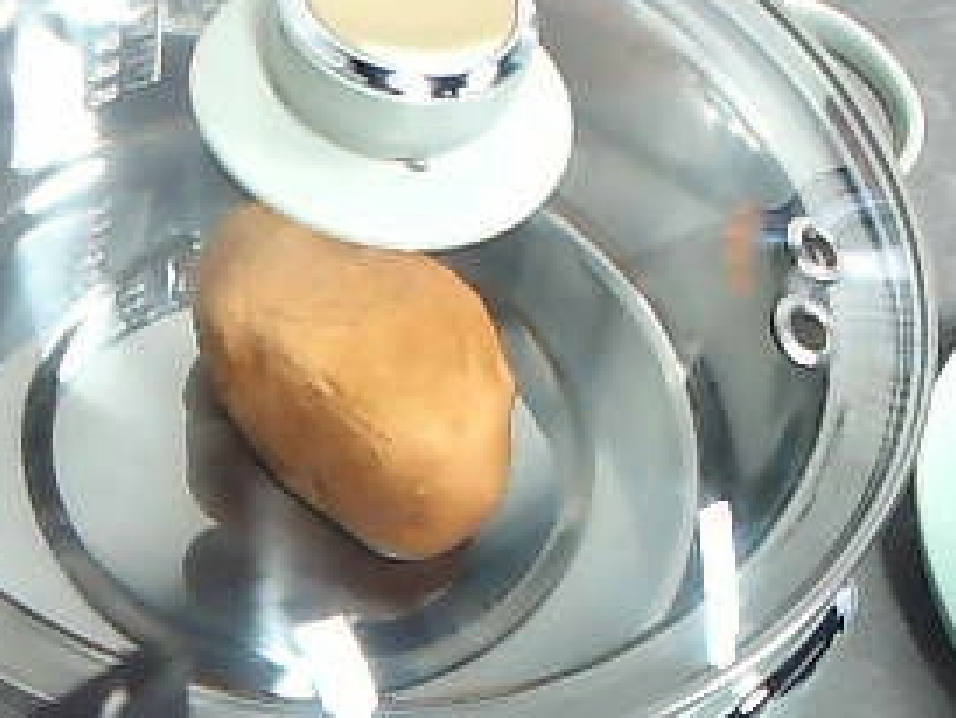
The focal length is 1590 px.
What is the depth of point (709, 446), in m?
0.403
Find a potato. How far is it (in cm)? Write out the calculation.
Location: (355, 366)
Edges: (203, 259), (506, 479)
Apparent span = sqrt((506 - 203)^2 + (479 - 259)^2) = 374 px
True span ≈ 8.3 cm
Depth = focal length * true span / apparent span = 1590 * 8.3 / 374 = 35.3 cm
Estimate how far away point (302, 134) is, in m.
0.283
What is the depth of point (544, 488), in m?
0.416
